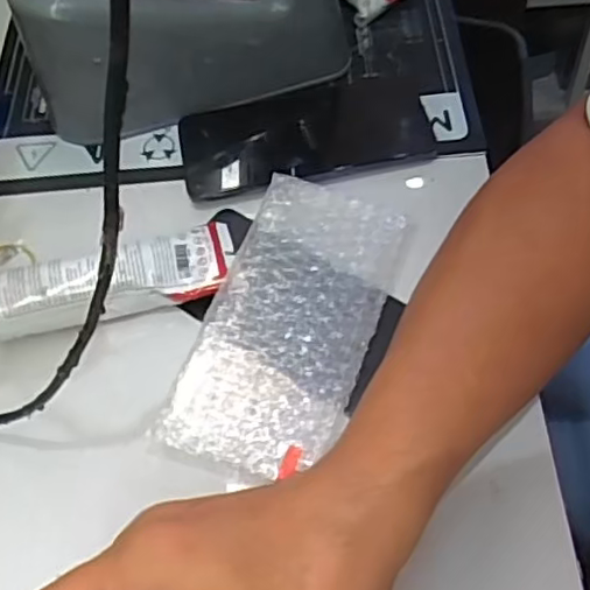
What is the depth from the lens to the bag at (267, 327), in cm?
40.0
